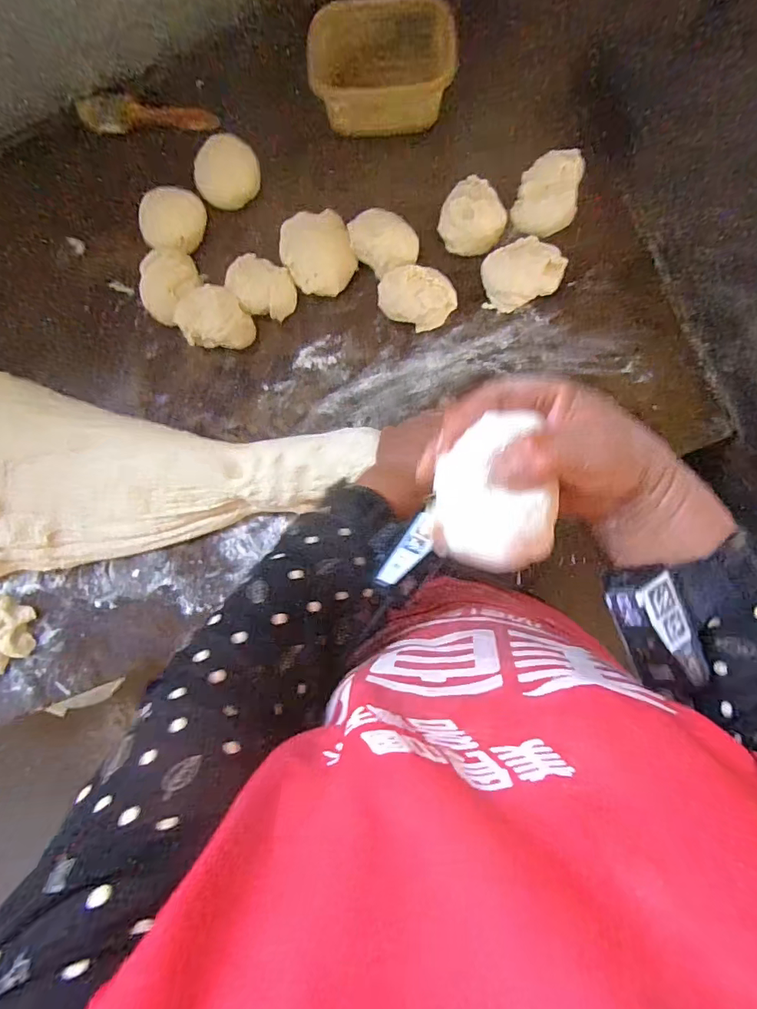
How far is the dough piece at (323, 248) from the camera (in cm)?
53.7
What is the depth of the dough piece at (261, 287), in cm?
54.1
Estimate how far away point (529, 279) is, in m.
0.512
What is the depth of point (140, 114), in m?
0.602
